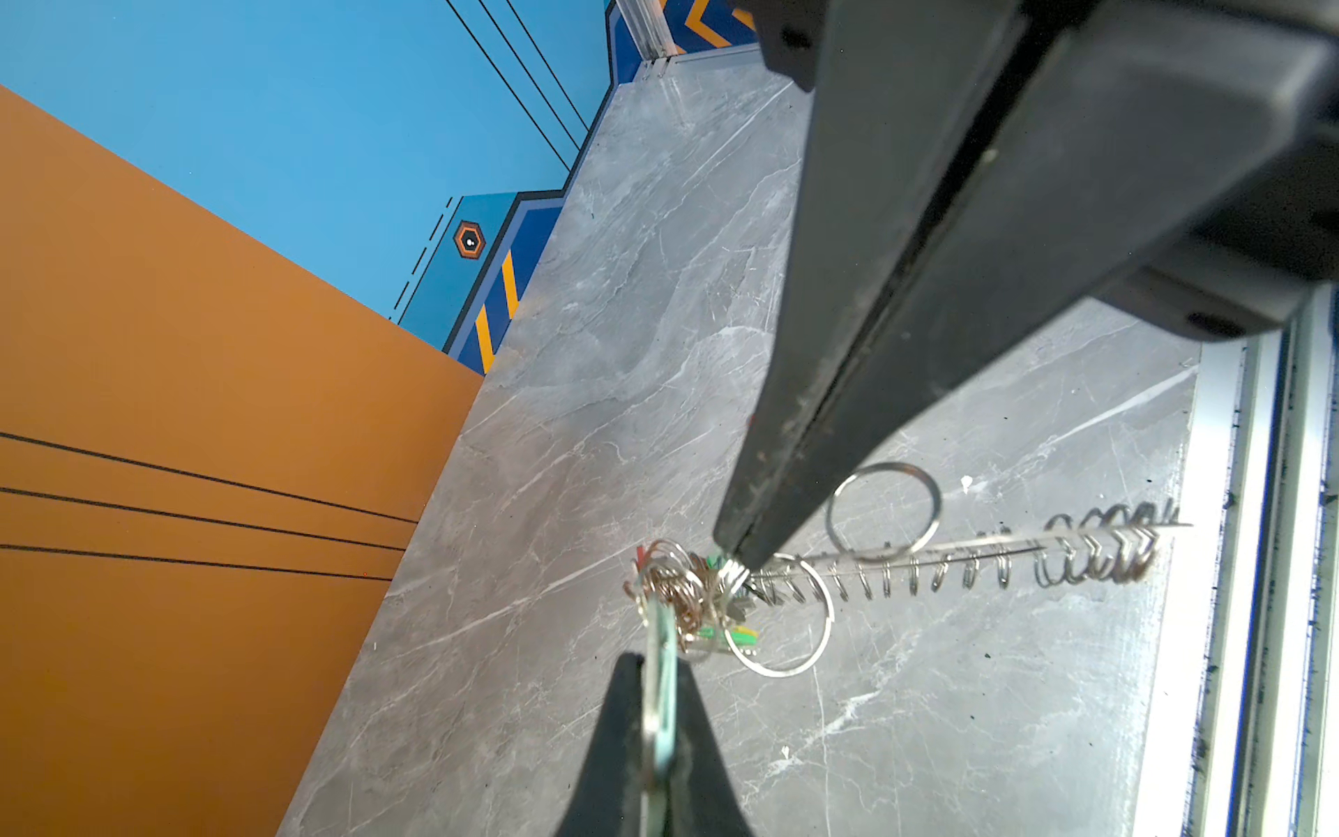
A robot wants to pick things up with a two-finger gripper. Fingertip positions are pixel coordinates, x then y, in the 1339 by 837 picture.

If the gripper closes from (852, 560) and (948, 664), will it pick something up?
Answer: No

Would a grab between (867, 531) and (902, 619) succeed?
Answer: No

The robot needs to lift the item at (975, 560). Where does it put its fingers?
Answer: [[911, 510], [1012, 612]]

